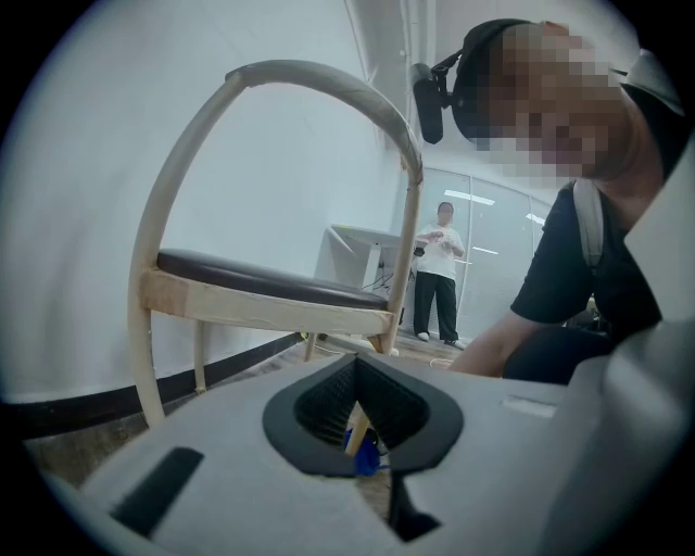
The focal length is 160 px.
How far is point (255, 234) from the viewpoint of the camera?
0.51 m

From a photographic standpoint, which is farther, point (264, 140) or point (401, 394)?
point (264, 140)

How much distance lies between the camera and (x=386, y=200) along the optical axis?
2120 mm

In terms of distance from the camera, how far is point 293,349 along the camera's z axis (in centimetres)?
81.5

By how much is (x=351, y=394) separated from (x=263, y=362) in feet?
2.33

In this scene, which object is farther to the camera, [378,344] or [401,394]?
[378,344]

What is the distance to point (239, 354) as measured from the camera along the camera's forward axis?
49.9cm

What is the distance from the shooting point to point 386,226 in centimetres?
211.1

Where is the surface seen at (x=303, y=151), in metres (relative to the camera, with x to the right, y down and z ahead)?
(-0.210, -0.562, 0.613)

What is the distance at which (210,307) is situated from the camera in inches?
4.90

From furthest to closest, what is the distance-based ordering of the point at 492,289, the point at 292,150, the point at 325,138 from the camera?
the point at 492,289, the point at 325,138, the point at 292,150

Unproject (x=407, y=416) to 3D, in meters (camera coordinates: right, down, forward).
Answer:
(0.027, 0.066, 0.060)

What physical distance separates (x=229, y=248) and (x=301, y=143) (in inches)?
21.29

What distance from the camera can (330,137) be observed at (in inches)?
30.27

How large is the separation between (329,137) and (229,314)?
3.405 ft

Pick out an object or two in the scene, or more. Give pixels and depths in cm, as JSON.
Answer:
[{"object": "person", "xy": [437, 273], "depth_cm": 163.0}, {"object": "chair", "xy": [273, 294], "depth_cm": 16.1}]

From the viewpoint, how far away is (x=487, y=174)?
1747 mm

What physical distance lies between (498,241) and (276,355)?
2.67m
